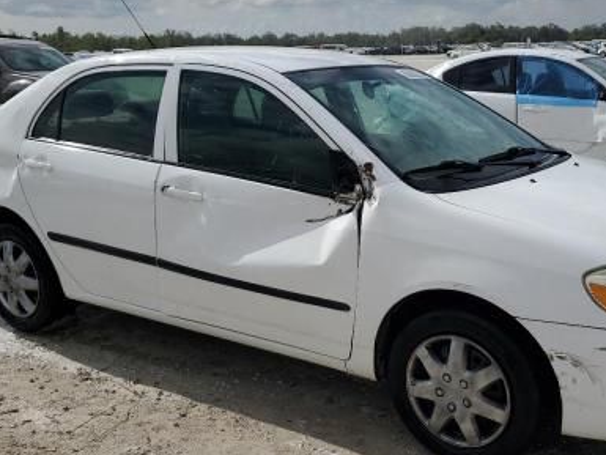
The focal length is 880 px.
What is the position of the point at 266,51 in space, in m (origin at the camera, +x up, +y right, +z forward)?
(0.92, -0.19, 4.67)

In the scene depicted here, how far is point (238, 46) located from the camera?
4.91 meters

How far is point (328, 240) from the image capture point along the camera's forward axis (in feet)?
12.3

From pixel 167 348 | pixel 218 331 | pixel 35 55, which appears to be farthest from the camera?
pixel 35 55

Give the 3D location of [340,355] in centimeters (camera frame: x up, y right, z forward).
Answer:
(-56, 17, 382)

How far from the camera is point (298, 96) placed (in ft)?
13.0

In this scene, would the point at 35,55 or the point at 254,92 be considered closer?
the point at 254,92

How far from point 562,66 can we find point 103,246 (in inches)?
240

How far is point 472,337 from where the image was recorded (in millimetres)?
3362

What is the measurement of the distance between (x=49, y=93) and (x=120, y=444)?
2087 millimetres

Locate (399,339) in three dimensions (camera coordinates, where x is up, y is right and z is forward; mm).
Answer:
(-462, 397, 3608)

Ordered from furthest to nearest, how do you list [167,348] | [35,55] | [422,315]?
[35,55] → [167,348] → [422,315]

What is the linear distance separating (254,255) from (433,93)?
4.45 ft

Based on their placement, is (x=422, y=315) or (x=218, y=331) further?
(x=218, y=331)

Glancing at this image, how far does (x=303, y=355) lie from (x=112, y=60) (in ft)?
6.46

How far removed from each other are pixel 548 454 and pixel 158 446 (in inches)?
67.3

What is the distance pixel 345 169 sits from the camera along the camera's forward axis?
12.1 feet

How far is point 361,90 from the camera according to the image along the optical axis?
4.24 metres

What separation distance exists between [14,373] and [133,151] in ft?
4.48

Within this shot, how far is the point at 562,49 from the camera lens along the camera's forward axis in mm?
9733

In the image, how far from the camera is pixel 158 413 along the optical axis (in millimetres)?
4238

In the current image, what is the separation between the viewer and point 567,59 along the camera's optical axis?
913cm
